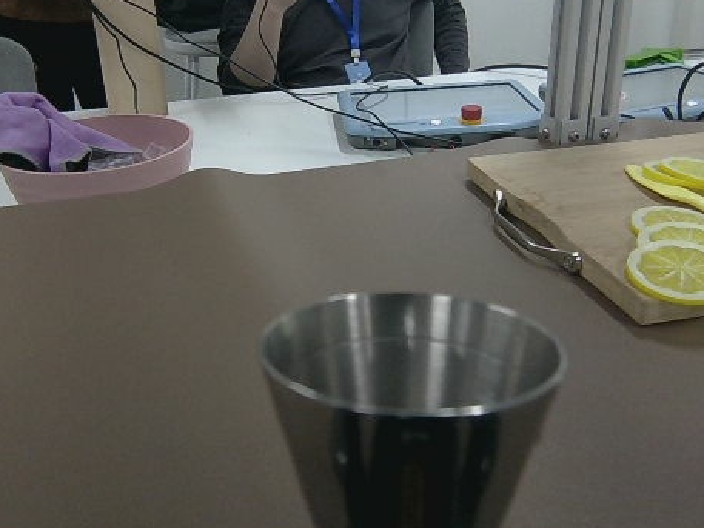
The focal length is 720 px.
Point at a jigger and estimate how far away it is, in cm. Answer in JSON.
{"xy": [412, 397], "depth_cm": 21.1}
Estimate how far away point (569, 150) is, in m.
0.607
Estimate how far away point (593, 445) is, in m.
0.313
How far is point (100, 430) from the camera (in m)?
0.330
